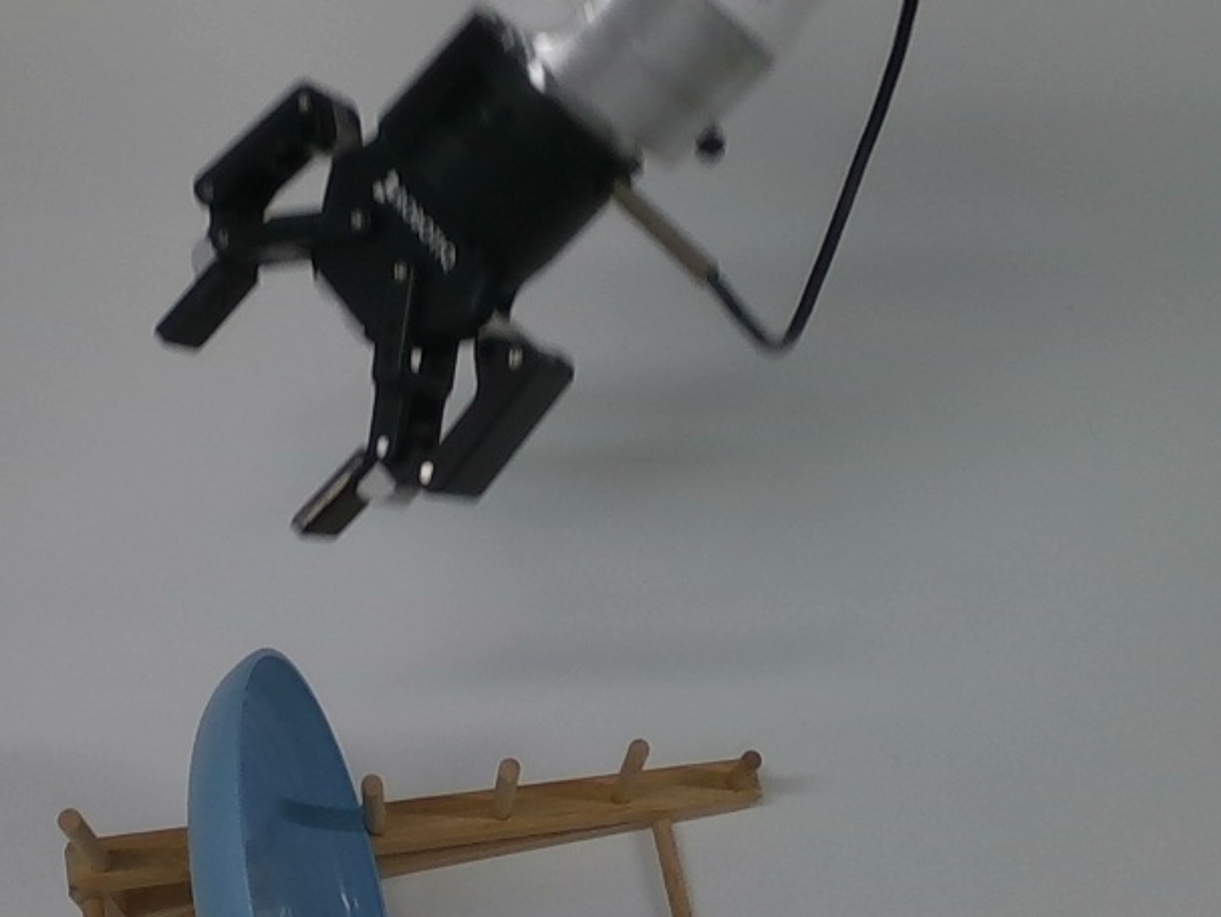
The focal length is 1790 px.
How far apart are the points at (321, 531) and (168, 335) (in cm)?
9.4
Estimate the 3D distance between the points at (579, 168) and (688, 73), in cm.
4.4
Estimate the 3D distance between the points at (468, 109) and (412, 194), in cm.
4.7
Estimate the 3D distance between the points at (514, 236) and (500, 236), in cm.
0.5
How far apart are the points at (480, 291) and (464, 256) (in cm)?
1.3
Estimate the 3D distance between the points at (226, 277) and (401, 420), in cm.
9.3
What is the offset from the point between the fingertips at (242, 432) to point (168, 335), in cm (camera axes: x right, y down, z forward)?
-2.7, -3.4, 0.7
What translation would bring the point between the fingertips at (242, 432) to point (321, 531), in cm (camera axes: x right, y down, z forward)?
2.9, 3.3, -2.8
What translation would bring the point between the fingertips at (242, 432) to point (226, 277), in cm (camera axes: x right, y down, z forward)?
-0.6, -5.4, 0.1
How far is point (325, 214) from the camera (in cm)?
58.8
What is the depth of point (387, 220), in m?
0.584
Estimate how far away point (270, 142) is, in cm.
60.9
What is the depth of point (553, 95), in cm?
57.8
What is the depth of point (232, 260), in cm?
62.0
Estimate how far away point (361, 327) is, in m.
0.590
